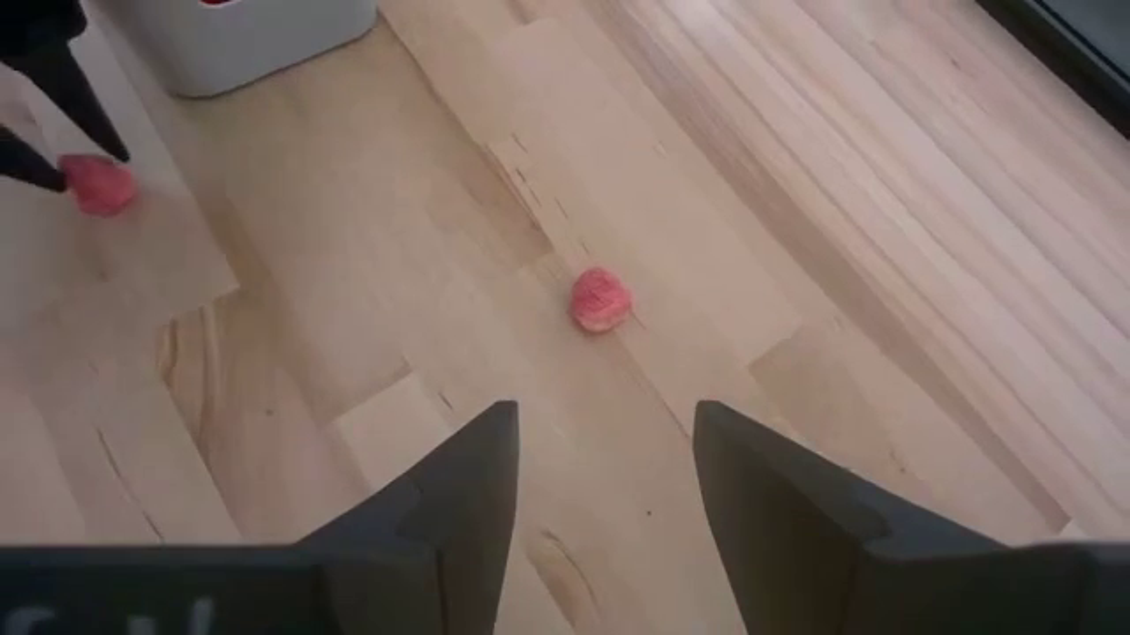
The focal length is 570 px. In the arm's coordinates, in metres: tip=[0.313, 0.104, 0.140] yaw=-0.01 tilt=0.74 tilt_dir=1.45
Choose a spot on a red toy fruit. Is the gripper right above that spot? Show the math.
Red toy fruit: pixel (602, 297)
Where the gripper would land: (551, 489)
Offset right in the image: about 0.022 m
Offset up in the image: about 0.086 m
Image right, in the arm's axes = (cos(yaw), sin(yaw)) = (cos(-0.01), sin(-0.01)) = (1.000, -0.010)
Image up, in the arm's axes = (-sin(yaw), cos(yaw)) = (0.010, 1.000)
Move = offset right * image right + offset up * image up = 0.022 * (1.000, -0.010) + 0.086 * (0.010, 1.000) = (0.023, 0.086) m
Goal = tip + move = (0.313, 0.104) + (0.023, 0.086) = (0.336, 0.190) m
Length of the move = sqrt(0.023^2 + 0.086^2) = 0.089 m
Lined up (within 0.02 m)? 0.089 >= 0.02, so no
